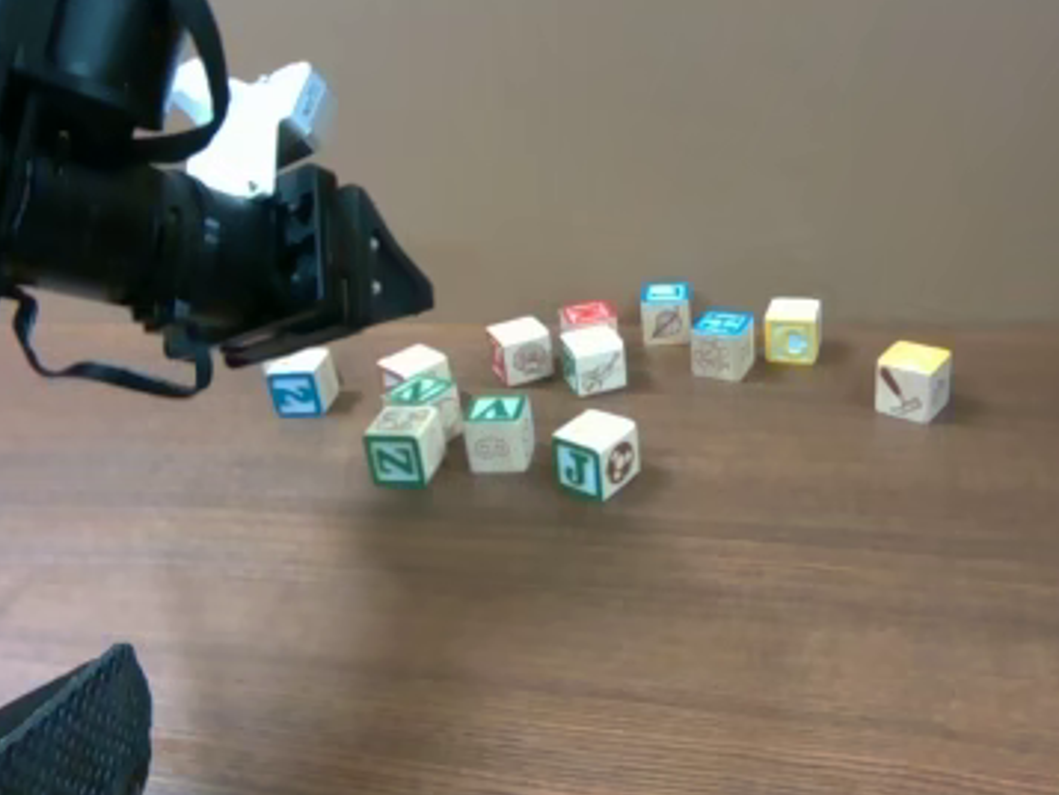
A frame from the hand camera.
Q1. Check whether the width of the whitish wooden cube @ (594, 446) is under 60 millimetres. Reply YES or NO.
A1. YES

